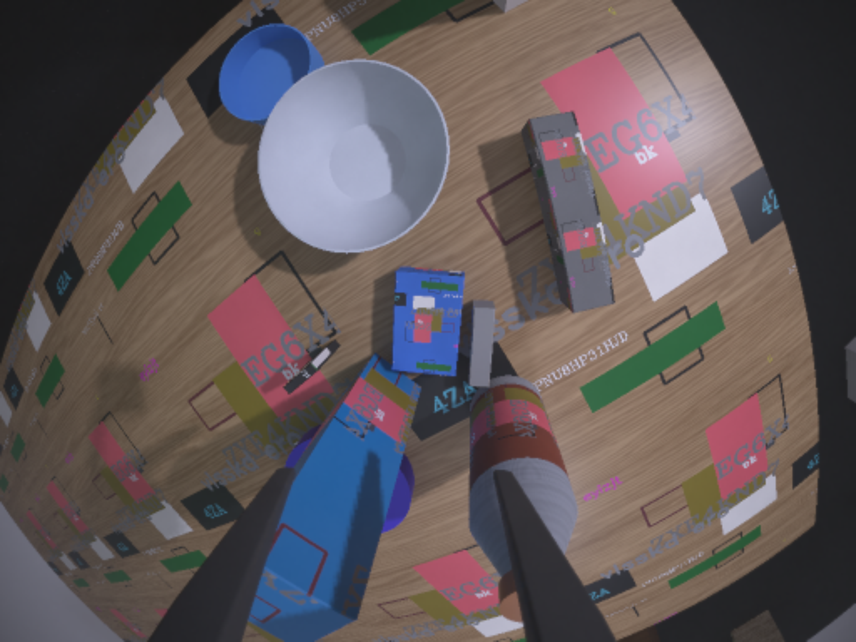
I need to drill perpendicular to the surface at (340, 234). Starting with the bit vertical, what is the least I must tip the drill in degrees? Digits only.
60
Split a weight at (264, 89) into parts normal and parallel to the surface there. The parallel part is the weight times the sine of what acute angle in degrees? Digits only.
0
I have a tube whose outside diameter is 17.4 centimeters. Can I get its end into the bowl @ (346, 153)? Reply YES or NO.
NO
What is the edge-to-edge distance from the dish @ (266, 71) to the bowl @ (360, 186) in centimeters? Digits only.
1.0
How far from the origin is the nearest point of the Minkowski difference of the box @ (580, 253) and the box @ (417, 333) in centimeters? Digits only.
6.3
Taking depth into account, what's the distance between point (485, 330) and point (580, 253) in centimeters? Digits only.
8.1
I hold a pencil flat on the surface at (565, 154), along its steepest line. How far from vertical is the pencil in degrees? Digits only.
90
